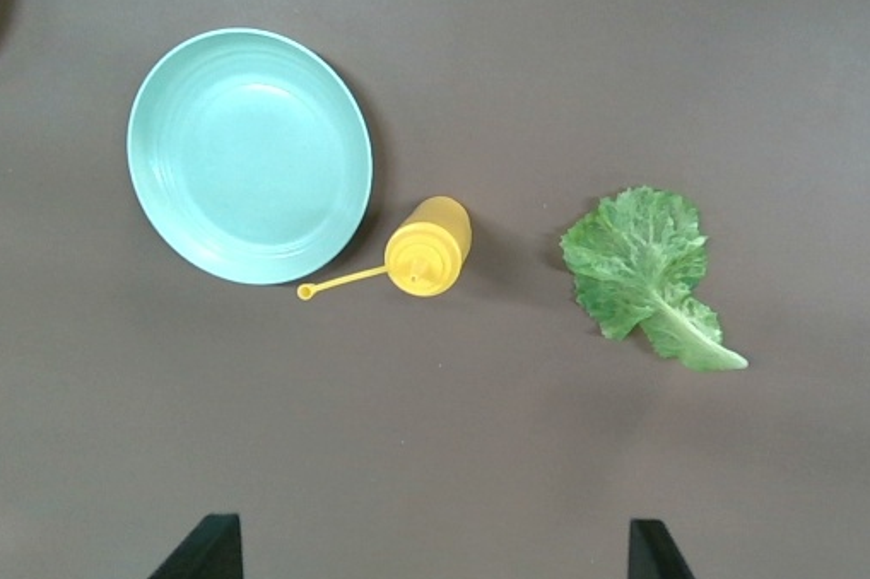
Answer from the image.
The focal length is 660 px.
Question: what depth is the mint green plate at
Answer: about 21 inches

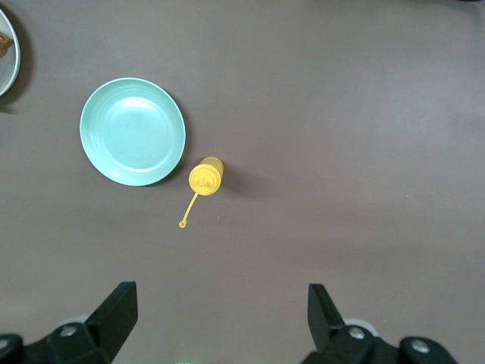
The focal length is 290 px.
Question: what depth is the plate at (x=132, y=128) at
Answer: about 22 inches

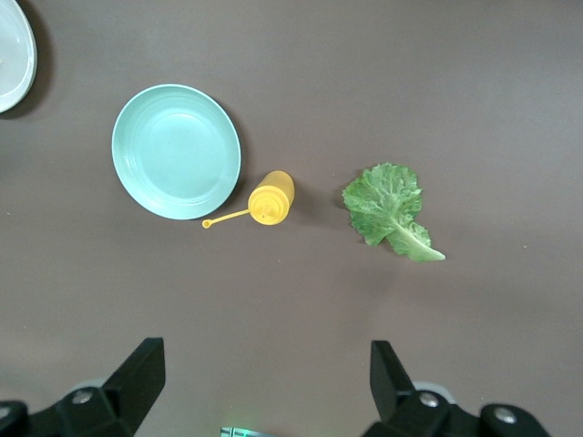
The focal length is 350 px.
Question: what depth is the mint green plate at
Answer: about 21 inches

